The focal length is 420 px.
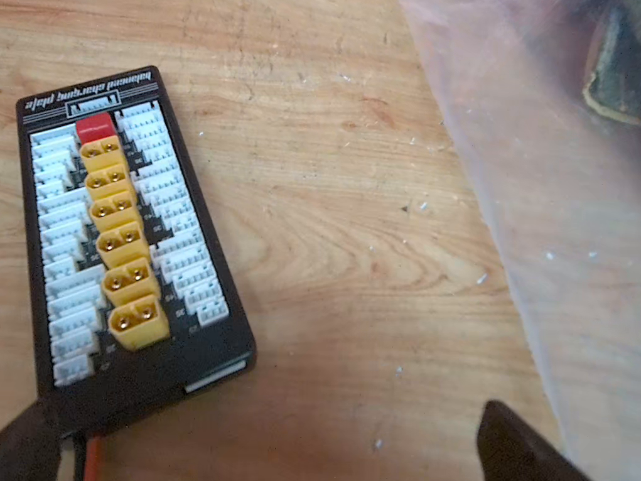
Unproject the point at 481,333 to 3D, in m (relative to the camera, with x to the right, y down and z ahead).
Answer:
(0.059, 0.031, 0.173)

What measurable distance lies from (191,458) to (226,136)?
13.0 cm

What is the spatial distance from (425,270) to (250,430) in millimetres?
89

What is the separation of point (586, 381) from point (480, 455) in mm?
86

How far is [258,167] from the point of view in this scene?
0.197 m

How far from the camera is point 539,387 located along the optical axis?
0.167 metres

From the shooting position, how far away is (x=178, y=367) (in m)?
0.138

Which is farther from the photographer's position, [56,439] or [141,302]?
[141,302]

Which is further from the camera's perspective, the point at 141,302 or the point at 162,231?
the point at 162,231

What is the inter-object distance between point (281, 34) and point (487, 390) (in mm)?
201

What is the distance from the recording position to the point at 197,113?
20.9cm

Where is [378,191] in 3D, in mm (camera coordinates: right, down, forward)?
(26, -22, 199)

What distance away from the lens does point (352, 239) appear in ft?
0.609

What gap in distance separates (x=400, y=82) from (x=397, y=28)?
47mm

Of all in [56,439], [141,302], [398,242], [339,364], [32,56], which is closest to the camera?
[56,439]

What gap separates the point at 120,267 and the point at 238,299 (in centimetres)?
4.2

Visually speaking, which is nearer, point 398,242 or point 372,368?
point 372,368

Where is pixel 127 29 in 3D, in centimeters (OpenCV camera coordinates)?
(-11.9, -12.2, 23.5)

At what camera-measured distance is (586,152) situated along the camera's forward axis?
222 millimetres

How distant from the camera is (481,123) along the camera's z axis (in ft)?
0.738

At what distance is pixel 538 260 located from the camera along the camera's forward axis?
191mm

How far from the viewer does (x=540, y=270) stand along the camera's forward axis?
0.189 metres

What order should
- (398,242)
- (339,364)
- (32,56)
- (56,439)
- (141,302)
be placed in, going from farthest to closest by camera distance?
(32,56)
(398,242)
(339,364)
(141,302)
(56,439)
